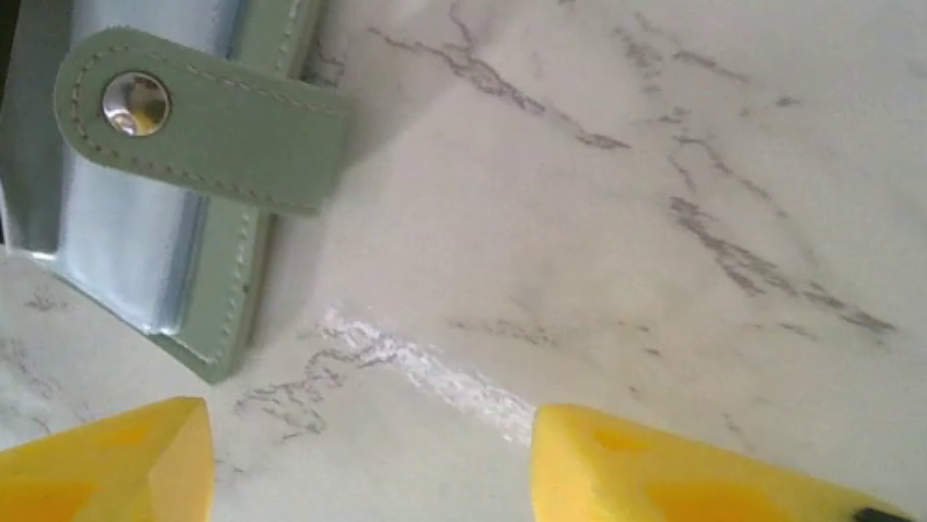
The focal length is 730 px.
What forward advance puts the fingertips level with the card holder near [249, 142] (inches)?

1.5

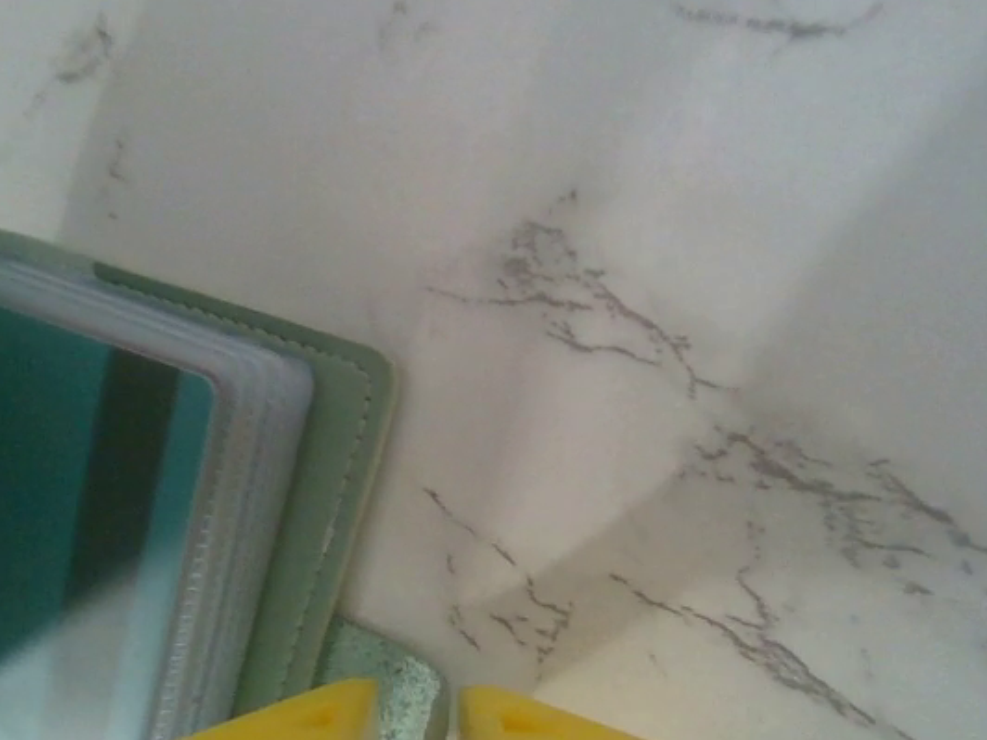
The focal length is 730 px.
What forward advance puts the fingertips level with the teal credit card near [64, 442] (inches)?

0.7

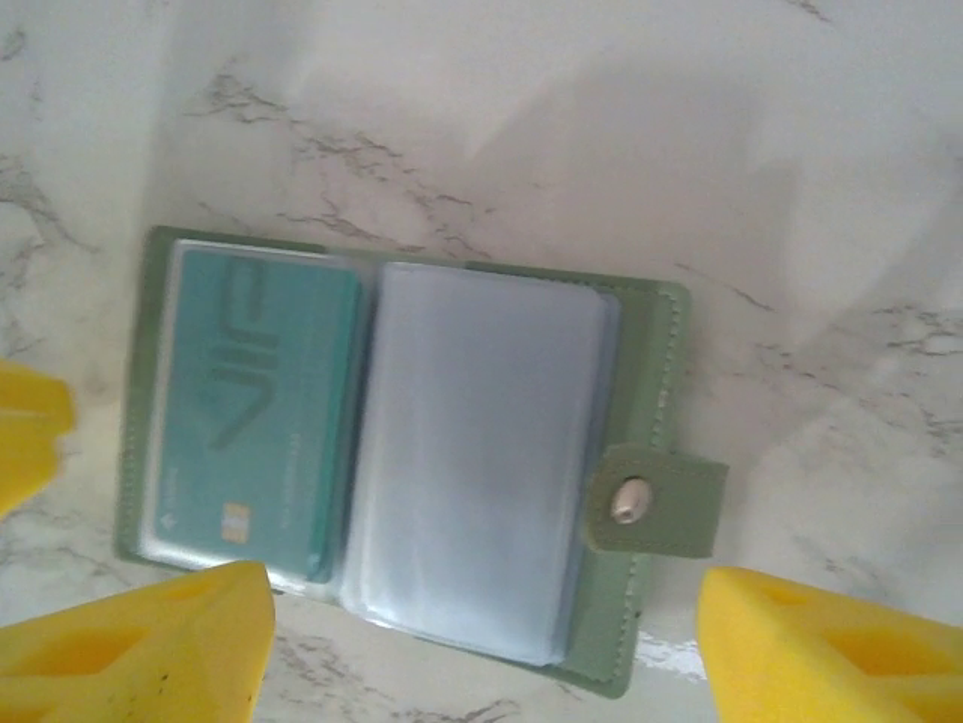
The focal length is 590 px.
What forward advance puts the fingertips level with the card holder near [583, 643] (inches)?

1.5

